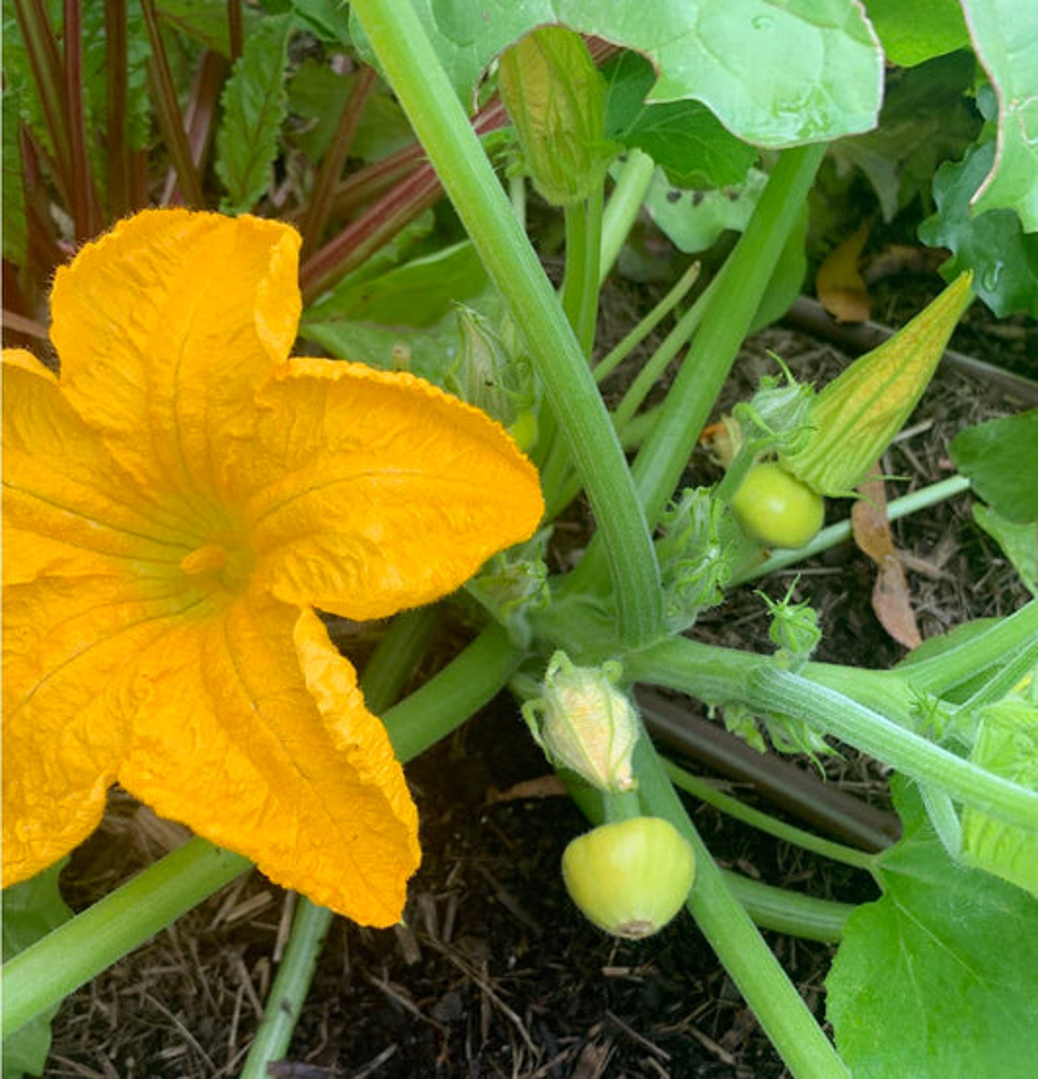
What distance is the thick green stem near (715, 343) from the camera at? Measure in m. 0.717 m
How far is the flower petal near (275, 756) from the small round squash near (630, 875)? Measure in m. 0.112 m
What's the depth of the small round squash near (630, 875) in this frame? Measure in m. 0.624 m
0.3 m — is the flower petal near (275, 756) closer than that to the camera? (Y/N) N
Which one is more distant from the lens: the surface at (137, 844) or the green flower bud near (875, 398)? The surface at (137, 844)
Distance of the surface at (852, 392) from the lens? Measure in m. 0.662 m
